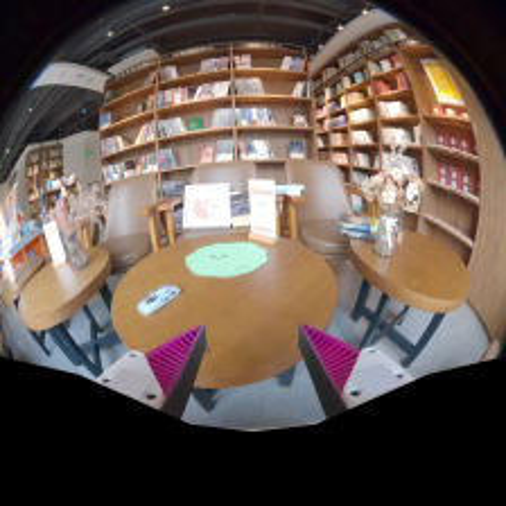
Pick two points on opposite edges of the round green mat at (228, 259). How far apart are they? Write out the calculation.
Real span ~ 25.2 cm
Opposite edges: (186, 259), (267, 259)
Apparent span = 267 - 186 = 81 px
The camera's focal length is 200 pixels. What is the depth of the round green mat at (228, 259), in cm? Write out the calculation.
Depth = focal length * real span / apparent span = 200 * 25.2 / 81 = 62.2 cm
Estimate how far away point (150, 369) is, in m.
0.080
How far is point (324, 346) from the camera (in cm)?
11.4
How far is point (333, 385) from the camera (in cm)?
7.2
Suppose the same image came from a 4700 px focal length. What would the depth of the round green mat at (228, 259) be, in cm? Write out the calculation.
Depth = focal length * real span / apparent span = 4700 * 25.2 / 81 = 1462.2 cm
